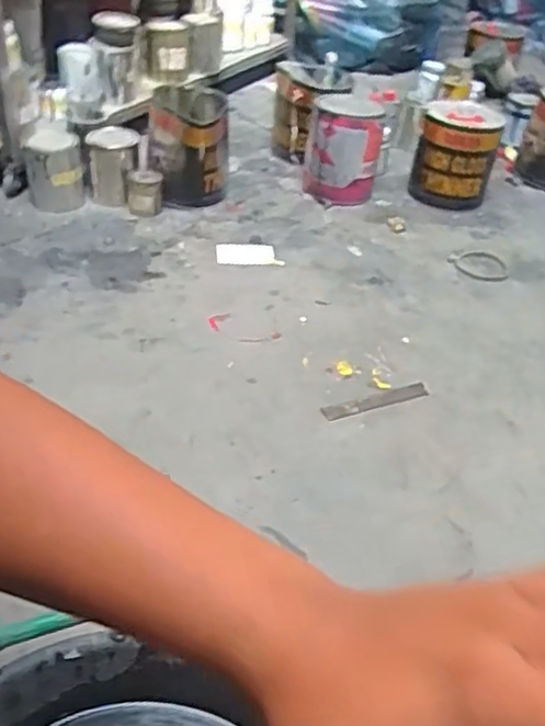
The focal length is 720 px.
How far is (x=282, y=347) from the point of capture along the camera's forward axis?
118.4 centimetres

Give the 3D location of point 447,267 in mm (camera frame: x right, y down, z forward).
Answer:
(350, -191, 1437)

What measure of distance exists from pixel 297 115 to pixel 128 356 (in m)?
0.878

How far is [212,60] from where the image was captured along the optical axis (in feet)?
6.862

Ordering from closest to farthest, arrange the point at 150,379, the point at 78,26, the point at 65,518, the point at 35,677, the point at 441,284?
1. the point at 65,518
2. the point at 35,677
3. the point at 150,379
4. the point at 441,284
5. the point at 78,26

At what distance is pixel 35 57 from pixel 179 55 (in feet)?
1.189

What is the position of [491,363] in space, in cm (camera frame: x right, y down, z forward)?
(35.8, 0.1, 117.1)

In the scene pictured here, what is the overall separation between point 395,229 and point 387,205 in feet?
0.410

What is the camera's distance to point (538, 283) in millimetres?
1418

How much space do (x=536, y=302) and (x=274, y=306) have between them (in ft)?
1.634

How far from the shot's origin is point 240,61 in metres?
2.263

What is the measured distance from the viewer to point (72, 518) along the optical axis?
0.294 m

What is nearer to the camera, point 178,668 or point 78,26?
point 178,668

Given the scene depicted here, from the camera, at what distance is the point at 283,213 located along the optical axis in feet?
5.175

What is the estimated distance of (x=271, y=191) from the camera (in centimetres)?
166.9

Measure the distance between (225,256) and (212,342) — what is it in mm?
298

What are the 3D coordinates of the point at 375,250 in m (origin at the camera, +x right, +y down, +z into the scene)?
(0.210, -0.229, 1.471)

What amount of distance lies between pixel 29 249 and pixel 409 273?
73.8cm

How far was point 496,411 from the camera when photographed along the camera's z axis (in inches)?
42.80

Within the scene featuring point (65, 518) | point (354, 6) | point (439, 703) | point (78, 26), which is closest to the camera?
point (439, 703)

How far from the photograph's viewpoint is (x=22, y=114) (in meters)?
1.518

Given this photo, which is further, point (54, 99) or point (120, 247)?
point (54, 99)
